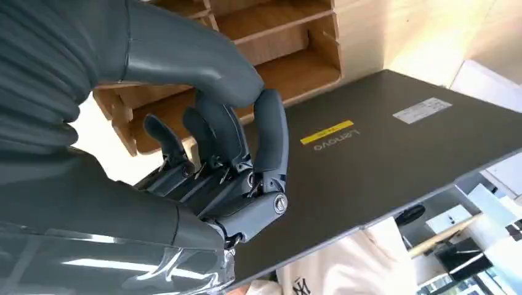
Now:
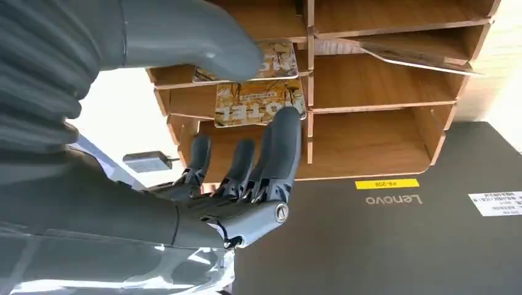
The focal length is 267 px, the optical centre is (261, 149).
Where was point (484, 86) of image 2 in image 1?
[368, 36]
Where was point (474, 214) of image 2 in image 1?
[403, 126]
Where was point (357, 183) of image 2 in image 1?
[303, 140]
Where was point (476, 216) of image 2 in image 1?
[405, 126]
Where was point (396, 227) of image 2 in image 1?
[346, 156]
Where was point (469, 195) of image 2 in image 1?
[394, 115]
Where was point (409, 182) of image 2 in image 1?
[344, 124]
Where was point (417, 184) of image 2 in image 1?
[351, 123]
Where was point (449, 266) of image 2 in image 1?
[399, 164]
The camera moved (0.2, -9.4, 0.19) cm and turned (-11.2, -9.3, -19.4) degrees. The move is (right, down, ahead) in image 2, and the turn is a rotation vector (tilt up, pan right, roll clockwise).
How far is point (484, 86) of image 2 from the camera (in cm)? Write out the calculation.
Same point in image 1: (368, 36)
Lens distortion: small
With the camera's turn undone = (368, 36) rotated by (11.2, 9.3, 19.4) degrees = (486, 15)
Disparity in y = 15 − 86 = -71 px
Pixels from centre = 15 − 149 = -134 px
Depth = (focal length × move down − pixels from centre × move ahead) ÷ disparity = (267 × (-9.4) − (-134) × 0.19) ÷ (-71) = (-2509.8 − (-25.46)) ÷ (-71) = -2484.34 ÷ (-71) = 35.0 cm
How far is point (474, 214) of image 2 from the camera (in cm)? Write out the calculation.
Same point in image 1: (403, 126)
Lens distortion: small
With the camera's turn undone = (403, 126) rotated by (11.2, 9.3, 19.4) degrees = (476, 131)
Disparity in y = 131 − 214 = -83 px
Pixels from centre = 131 − 149 = -18 px
Depth = (focal length × move down − pixels from centre × move ahead) ÷ disparity = (267 × (-9.4) − (-18) × 0.19) ÷ (-83) = (-2509.8 − (-3.42)) ÷ (-83) = -2506.38 ÷ (-83) = 30.2 cm
